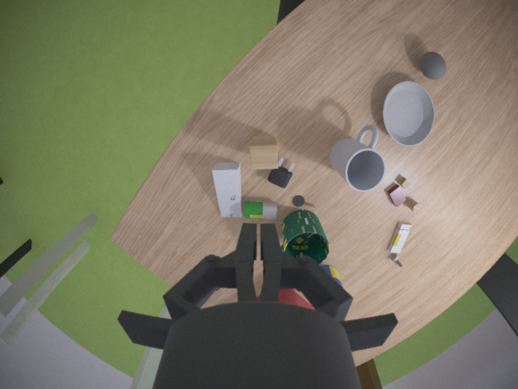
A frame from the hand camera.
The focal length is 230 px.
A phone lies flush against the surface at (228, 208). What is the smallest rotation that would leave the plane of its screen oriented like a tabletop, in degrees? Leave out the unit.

23

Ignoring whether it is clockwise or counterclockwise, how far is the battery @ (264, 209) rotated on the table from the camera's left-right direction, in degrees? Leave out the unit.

2

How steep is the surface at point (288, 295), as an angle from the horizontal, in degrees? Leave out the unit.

90

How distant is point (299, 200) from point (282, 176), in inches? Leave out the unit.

3

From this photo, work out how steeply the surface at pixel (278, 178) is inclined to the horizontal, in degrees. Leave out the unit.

1

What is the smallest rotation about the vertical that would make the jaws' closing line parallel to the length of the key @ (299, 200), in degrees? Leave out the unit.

10

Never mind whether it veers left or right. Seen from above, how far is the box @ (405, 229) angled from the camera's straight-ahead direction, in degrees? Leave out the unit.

3

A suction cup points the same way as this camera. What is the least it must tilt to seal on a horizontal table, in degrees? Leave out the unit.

23

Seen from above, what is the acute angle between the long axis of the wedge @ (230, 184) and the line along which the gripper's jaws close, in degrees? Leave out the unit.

89

